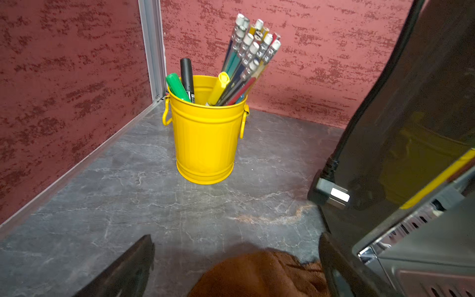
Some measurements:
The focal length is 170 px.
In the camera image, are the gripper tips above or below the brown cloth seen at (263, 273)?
above
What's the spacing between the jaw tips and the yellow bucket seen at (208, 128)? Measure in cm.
about 12.0 centimeters
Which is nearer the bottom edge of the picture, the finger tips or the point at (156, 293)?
the point at (156, 293)
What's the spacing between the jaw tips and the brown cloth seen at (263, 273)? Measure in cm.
about 6.8 centimeters
